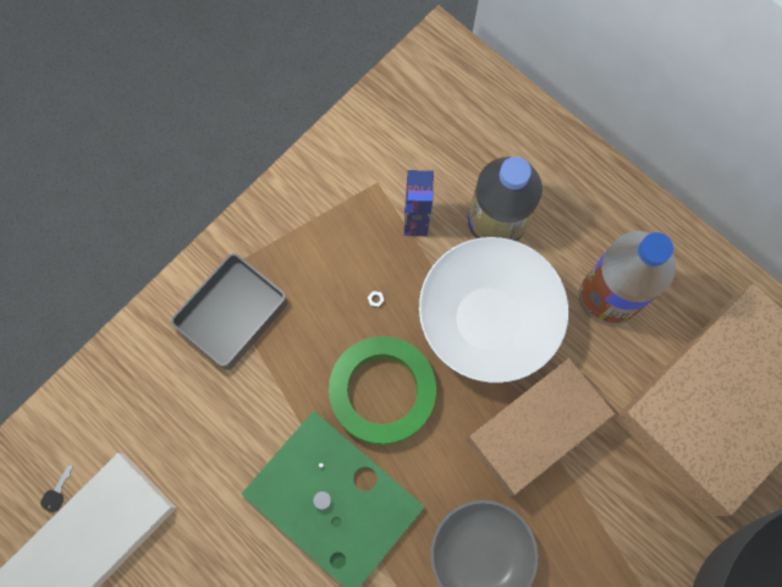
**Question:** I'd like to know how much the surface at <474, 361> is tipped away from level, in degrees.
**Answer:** 44 degrees

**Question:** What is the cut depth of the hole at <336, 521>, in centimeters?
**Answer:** 0.5 centimeters

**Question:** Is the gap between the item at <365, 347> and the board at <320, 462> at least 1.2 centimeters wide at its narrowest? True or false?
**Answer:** false

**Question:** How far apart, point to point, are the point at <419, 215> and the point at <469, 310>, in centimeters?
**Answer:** 12.5 centimeters

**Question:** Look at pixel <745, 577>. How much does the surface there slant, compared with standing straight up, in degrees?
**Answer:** 90 degrees

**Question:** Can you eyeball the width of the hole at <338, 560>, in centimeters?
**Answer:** 1.7 centimeters

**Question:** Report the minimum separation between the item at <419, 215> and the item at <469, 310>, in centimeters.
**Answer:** 3.9 centimeters

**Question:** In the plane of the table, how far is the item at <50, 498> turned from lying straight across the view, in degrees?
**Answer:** 65 degrees

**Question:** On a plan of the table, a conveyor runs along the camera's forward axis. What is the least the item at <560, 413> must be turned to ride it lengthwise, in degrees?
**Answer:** 50 degrees

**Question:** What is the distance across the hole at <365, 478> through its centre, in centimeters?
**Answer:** 2.5 centimeters

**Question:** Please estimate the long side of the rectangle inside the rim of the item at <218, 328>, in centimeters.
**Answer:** 10.1 centimeters

